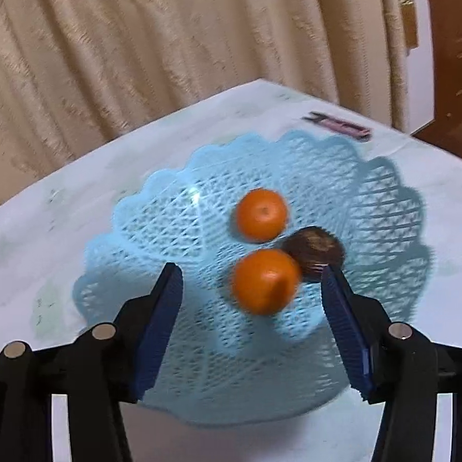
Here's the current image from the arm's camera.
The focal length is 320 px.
In reality, the orange @ <265, 277> is 4 centimetres wide.
